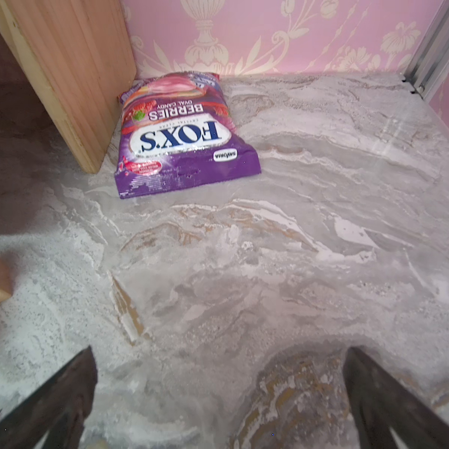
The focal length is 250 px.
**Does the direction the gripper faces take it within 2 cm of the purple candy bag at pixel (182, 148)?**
no

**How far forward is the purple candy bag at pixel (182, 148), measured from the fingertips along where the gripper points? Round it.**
7 in

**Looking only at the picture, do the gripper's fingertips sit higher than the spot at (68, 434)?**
yes

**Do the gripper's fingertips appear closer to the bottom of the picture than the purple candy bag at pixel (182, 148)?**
yes

